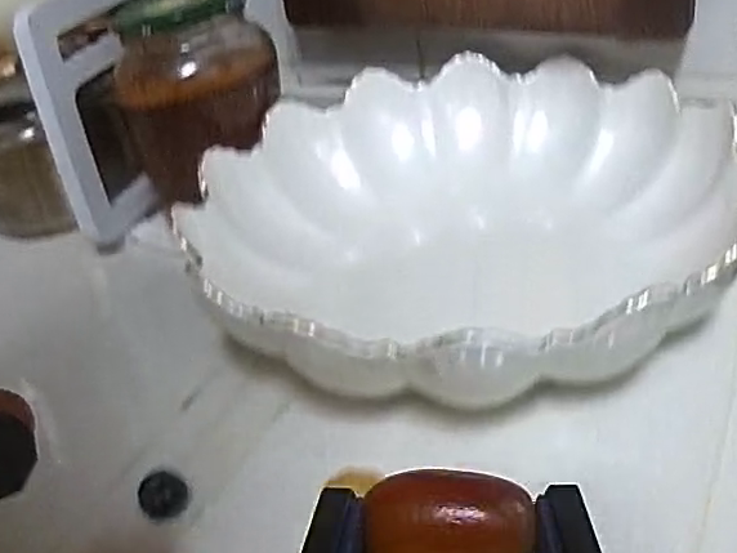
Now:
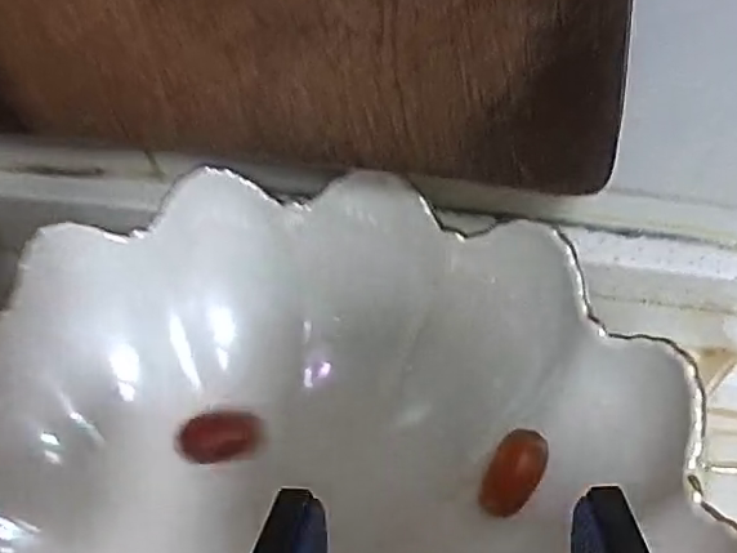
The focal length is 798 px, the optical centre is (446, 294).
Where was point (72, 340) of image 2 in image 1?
[373, 133]
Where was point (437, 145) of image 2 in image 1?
[602, 11]
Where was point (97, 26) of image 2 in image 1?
out of view
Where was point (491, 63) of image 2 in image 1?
out of view
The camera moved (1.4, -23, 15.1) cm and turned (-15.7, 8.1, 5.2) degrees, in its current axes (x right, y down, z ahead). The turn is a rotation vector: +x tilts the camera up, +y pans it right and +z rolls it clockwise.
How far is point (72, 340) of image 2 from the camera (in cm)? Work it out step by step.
Same point in image 1: (373, 133)
Lens distortion: too large to triangulate
Depth by eye ≈ 26.9 cm
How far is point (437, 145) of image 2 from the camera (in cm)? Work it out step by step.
Same point in image 1: (602, 11)
Lens distortion: too large to triangulate
Depth by eye ≈ 21.9 cm
